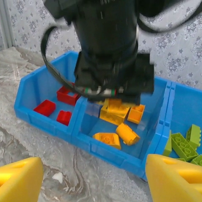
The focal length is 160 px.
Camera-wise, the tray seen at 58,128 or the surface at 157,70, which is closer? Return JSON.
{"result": "tray seen at 58,128"}
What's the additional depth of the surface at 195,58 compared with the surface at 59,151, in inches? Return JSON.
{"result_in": 6.6}
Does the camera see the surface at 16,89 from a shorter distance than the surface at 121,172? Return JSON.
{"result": false}
